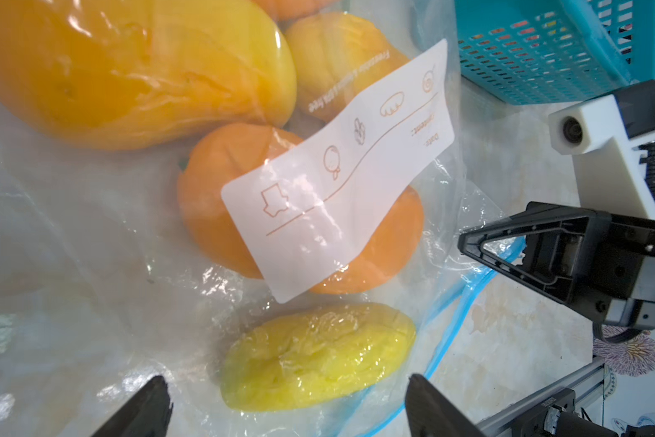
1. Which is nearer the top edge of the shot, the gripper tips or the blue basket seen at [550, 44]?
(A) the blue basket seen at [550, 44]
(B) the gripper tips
(A)
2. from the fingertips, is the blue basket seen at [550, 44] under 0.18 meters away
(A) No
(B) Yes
(A)
